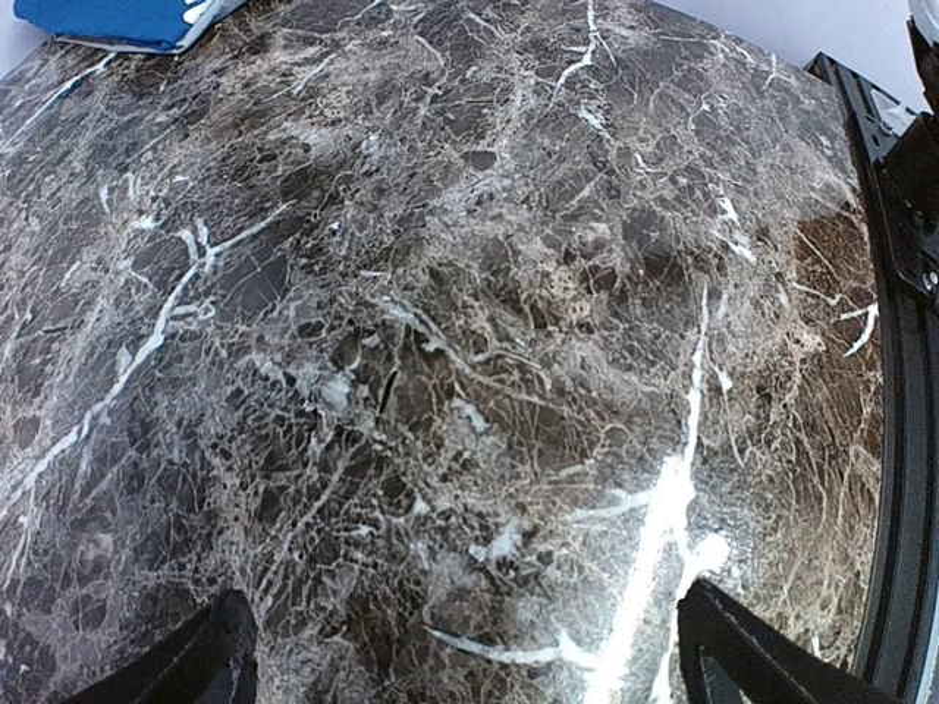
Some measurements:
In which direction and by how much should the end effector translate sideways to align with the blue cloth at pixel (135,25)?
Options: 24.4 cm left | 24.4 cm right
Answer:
24.4 cm left
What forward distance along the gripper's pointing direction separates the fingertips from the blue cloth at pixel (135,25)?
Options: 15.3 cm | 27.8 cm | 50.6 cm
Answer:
27.8 cm
